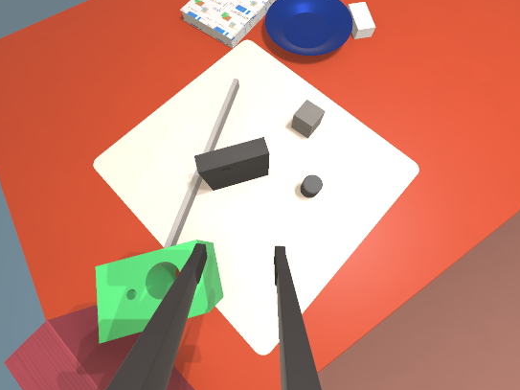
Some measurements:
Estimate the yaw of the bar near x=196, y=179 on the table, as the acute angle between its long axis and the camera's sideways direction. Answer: 73°
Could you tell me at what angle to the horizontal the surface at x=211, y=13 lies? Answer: 0°
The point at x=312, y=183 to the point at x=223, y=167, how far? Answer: 13 cm
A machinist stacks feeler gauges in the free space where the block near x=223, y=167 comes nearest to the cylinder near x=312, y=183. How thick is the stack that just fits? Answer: 5 cm
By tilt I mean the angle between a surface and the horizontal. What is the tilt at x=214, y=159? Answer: 0°
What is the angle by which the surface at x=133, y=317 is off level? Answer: 0°
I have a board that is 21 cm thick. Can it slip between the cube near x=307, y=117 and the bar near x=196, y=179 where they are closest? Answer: no
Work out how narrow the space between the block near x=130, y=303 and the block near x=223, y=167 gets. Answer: 8 cm
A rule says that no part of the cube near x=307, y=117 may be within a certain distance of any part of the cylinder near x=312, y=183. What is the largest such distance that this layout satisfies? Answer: 7 cm
